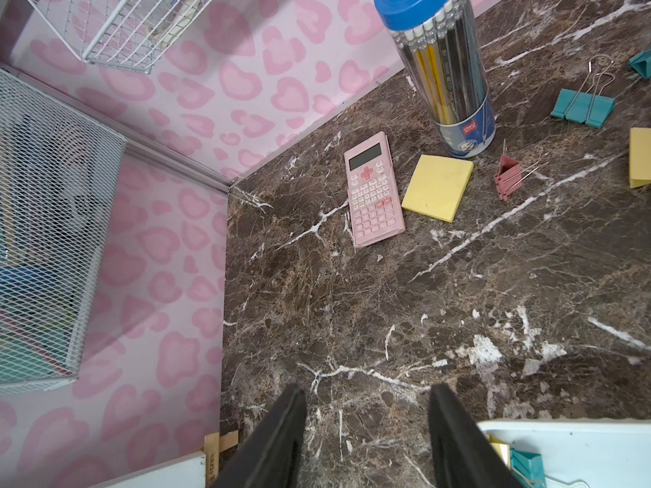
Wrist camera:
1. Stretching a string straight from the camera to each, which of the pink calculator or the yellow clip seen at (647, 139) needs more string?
the pink calculator
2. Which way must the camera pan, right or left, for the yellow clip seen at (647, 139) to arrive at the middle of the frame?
right
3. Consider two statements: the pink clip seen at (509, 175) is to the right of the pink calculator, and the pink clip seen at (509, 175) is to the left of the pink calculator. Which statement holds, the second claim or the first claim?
the first claim
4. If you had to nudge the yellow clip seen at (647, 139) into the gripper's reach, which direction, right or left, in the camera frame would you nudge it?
left
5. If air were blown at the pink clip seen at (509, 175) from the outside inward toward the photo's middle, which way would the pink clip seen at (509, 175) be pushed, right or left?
left
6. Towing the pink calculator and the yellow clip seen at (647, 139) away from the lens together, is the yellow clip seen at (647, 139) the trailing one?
yes
